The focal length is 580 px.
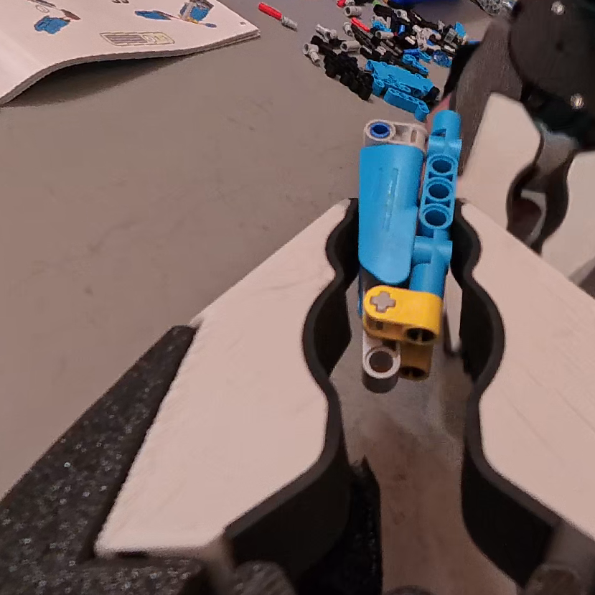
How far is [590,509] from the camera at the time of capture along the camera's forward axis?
62mm

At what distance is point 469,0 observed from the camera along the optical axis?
0.670 metres

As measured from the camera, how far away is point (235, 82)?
32.8 centimetres

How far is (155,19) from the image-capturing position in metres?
0.330

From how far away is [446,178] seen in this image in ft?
0.413

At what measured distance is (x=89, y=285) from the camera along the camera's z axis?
0.210 metres
